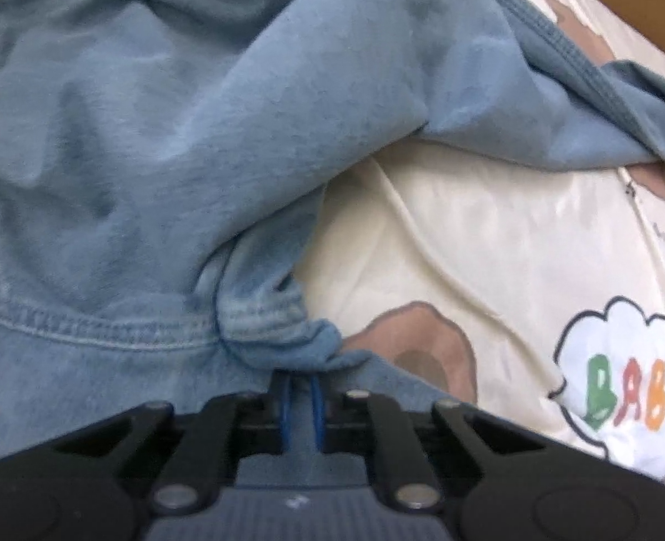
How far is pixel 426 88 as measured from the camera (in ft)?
0.601

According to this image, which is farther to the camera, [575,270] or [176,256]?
[575,270]

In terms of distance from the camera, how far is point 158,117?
0.438 ft

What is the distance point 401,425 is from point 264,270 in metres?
0.079

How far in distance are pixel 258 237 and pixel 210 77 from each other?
7.8 cm

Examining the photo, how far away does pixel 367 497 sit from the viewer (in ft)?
0.193

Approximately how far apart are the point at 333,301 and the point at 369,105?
8.5 cm

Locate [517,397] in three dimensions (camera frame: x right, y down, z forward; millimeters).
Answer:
(96, 65, 192)

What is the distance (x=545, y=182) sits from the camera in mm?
227

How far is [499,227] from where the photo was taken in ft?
0.701

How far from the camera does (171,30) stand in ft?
0.546

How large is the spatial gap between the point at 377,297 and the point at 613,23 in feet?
1.671

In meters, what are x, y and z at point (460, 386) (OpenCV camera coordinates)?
(0.063, 0.056, 0.191)

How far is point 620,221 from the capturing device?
0.803 feet

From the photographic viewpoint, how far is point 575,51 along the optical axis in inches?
8.81

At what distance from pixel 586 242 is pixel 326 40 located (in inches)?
7.92

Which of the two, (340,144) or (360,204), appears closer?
(340,144)

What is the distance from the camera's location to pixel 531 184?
223 millimetres

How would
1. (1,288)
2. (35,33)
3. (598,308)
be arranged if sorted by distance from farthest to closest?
(598,308) → (35,33) → (1,288)

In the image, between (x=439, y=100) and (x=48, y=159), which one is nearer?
(x=48, y=159)

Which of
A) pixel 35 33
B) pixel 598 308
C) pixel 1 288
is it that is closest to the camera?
pixel 1 288

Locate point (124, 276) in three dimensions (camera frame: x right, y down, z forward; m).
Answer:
(-0.081, 0.002, 0.148)

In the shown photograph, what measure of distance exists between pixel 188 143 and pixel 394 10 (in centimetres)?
11.1
